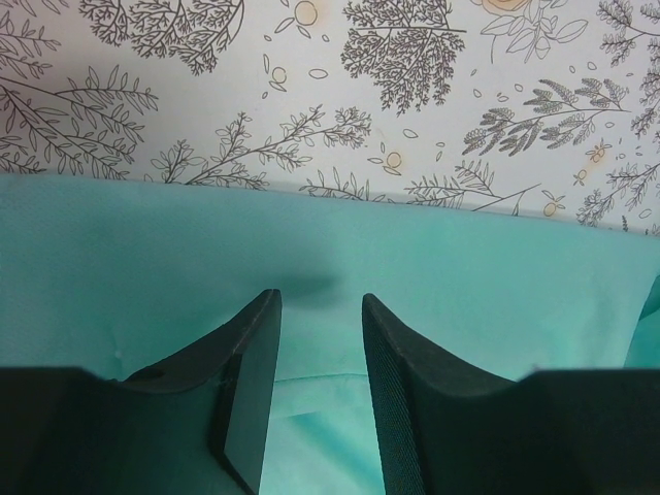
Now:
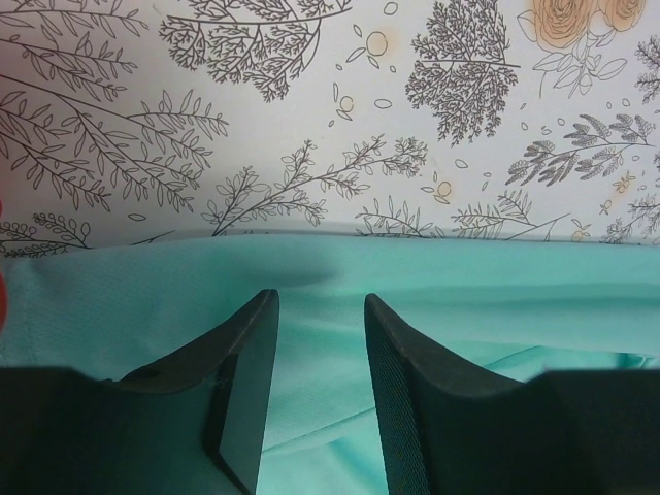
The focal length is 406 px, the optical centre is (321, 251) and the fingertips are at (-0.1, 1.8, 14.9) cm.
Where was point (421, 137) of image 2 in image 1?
[363, 107]
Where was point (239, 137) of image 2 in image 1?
[170, 111]
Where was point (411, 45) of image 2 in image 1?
[343, 13]
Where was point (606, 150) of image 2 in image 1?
[574, 116]
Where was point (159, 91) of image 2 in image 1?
[84, 67]
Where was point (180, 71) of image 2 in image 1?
[104, 47]
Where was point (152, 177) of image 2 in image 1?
[85, 152]
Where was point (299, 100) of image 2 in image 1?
[229, 72]
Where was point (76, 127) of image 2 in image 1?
[6, 104]
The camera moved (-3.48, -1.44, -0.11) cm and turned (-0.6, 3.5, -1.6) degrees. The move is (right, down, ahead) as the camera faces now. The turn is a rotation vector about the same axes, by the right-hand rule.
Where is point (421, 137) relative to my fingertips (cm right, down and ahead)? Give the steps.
Match in image 1: (363, 107)
Lens distortion: small
Without the rotation = (363, 107) rotated by (0.6, -3.5, 1.6) degrees = (342, 104)
Parallax in x = 342 - 421 = -79 px
Pixels from centre = 342 - 321 = 21 px
Depth = (focal length * move right - pixels from centre * move ahead) / parallax = (406 * (-3.48) - 21 * (-0.11)) / (-79) = (-1412.88 - (-2.31)) / (-79) = -1410.57 / (-79) = 17.9 cm
Right of the camera = (x - centre x) * depth / focal length = (421 - 321) * 17.9 / 406 = 4.4 cm
Down from the camera = (y - centre y) * depth / focal length = (137 - 251) * 17.9 / 406 = -5.0 cm
From the fingertips = (right, down, depth) - fingertips = (4.4, -5.0, 17.9) - (-0.1, 1.8, 14.9) = (4.5, -6.8, 3.0) cm
If I closed now, would that point be between the fingertips? no
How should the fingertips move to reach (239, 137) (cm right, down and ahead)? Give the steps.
Match in image 1: (170, 111)
Lens distortion: small
Without the rotation = (170, 111) rotated by (0.6, -3.5, 1.6) degrees = (145, 98)
Parallax in x = 145 - 239 = -94 px
Pixels from centre = 145 - 321 = -176 px
Depth = (focal length * move right - pixels from centre * move ahead) / parallax = (406 * (-3.48) - (-176) * (-0.11)) / (-94) = (-1412.88 - 19.36) / (-94) = -1432.24 / (-94) = 15.2 cm
Right of the camera = (x - centre x) * depth / focal length = (239 - 321) * 15.2 / 406 = -3.1 cm
Down from the camera = (y - centre y) * depth / focal length = (137 - 251) * 15.2 / 406 = -4.3 cm
From the fingertips = (right, down, depth) - fingertips = (-3.1, -4.3, 15.2) - (-0.1, 1.8, 14.9) = (-3.0, -6.1, 0.3) cm
If I closed now, would that point be between the fingertips? no
